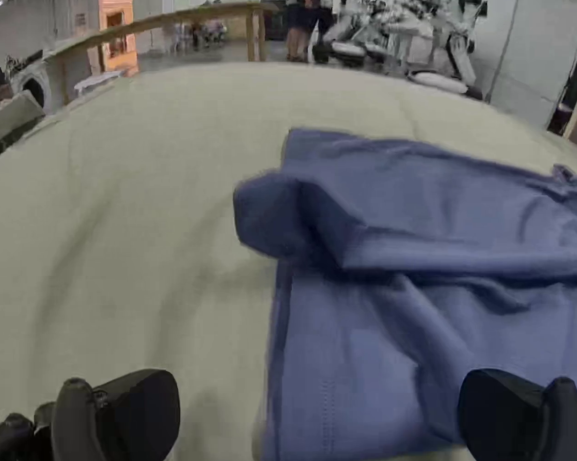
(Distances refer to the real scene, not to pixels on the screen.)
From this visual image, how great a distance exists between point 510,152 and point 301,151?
39.6 centimetres

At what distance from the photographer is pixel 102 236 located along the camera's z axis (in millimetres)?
165

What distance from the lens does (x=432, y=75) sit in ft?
5.951

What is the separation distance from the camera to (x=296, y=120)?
31.7cm

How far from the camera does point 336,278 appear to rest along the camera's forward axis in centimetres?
14.1

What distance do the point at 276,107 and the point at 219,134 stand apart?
0.392 feet

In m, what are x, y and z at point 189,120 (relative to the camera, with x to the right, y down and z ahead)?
(-0.137, -0.150, 0.325)

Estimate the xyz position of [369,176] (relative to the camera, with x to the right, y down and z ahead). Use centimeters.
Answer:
(7.0, -4.8, 21.6)

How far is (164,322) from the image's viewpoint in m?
0.121

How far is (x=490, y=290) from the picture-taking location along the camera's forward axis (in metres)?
0.125

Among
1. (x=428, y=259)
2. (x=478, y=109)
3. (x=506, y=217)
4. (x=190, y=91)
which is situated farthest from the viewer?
(x=478, y=109)

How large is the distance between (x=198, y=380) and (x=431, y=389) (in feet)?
0.349

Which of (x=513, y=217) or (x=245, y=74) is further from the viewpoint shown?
(x=245, y=74)

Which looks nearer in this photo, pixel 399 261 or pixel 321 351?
pixel 321 351

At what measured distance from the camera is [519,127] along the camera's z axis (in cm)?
52.0

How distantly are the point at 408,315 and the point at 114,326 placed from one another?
157 millimetres

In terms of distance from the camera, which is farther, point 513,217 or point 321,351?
point 513,217

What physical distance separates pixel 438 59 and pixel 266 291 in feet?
15.035

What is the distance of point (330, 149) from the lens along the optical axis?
0.248 meters

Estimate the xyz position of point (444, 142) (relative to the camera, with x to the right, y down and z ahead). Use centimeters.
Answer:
(21.4, -12.7, 30.6)

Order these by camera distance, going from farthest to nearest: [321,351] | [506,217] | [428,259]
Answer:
[506,217], [428,259], [321,351]

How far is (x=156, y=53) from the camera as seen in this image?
5053 mm

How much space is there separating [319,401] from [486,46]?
13.273 feet
